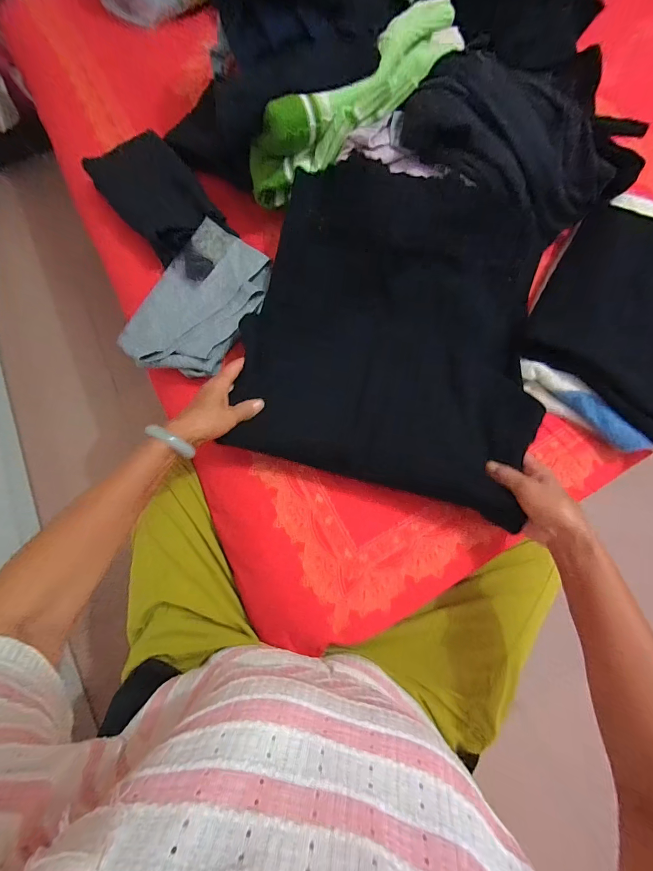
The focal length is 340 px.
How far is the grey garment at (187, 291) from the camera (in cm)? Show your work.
Edge pixels: (235, 235), (147, 368)
Actual size: about 25.2 cm
Size in the image = sqrt((235 - 147)^2 + (368 - 235)^2) = 159 px
Distance = focal length * actual size / size in the image = 340 * 25.2 / 159 = 53.9 cm
